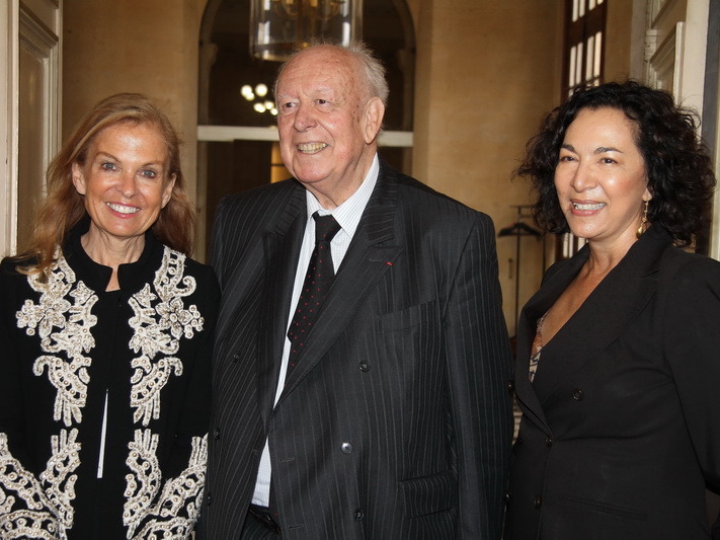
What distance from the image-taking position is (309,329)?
7.70 ft

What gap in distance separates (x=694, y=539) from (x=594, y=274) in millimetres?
778

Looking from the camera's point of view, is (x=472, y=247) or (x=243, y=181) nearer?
(x=472, y=247)

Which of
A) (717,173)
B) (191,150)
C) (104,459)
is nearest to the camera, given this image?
(104,459)

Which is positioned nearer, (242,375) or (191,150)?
(242,375)

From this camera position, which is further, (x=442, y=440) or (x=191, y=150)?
(x=191, y=150)

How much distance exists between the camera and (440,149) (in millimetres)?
11159

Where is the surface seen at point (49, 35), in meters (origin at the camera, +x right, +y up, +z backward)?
(-1.59, 1.20, -4.19)

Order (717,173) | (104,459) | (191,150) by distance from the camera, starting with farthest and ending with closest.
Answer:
1. (191,150)
2. (717,173)
3. (104,459)

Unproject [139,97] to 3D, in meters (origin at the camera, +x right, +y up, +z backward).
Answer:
(-0.67, 0.52, -2.47)

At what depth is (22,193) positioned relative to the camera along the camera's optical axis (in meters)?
3.93

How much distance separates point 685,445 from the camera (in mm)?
2090

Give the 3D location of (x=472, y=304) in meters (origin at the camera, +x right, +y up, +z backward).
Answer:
(0.32, -0.10, -2.37)

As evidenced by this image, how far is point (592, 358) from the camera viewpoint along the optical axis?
7.23 ft

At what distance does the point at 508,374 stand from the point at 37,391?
53.5 inches

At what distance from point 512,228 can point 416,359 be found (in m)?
8.74

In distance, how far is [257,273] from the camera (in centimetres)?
258

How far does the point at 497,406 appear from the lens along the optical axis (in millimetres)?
2400

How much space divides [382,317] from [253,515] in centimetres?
69

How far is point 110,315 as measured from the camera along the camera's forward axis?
235cm

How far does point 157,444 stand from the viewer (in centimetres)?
233

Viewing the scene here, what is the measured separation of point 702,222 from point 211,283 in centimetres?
147

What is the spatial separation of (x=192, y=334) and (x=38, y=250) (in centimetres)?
52
